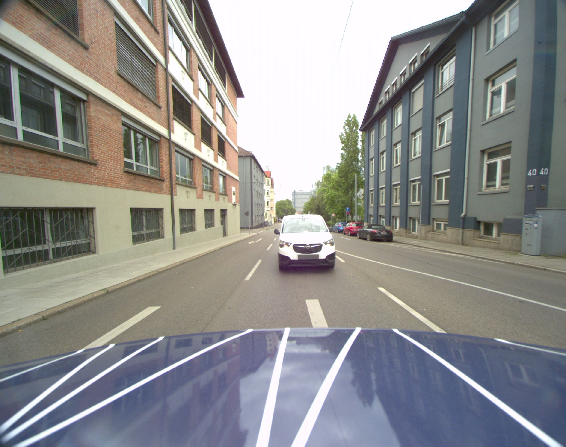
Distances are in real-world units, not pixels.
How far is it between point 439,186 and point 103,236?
64.1 feet

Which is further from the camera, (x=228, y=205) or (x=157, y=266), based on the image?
(x=228, y=205)

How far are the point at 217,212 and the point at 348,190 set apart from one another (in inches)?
1080

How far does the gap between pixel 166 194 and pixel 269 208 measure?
5372 cm

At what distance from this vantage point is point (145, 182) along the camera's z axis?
973 centimetres

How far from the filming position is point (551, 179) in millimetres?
8521

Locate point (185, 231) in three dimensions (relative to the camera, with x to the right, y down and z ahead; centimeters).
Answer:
(-623, 53, 1355)

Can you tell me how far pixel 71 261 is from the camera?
21.7ft

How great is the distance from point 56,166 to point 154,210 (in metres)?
4.45

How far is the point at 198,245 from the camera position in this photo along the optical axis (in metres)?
15.1

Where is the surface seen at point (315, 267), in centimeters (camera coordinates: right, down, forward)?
(99, 135, 640)

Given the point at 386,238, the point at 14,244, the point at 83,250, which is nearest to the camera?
the point at 14,244

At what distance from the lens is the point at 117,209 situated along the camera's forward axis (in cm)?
812

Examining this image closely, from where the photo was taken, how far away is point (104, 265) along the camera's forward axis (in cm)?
752

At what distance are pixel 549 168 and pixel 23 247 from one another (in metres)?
17.9

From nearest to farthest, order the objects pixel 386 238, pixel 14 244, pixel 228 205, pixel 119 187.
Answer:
pixel 14 244
pixel 119 187
pixel 386 238
pixel 228 205

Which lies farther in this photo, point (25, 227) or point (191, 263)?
point (191, 263)

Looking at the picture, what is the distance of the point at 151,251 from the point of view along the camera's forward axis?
10.0m

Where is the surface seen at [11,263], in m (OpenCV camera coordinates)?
(-6.47, 0.96, 5.17)

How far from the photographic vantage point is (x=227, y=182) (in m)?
22.9

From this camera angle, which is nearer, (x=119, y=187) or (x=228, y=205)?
(x=119, y=187)

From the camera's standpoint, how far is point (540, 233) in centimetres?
812

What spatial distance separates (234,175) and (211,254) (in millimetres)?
15754
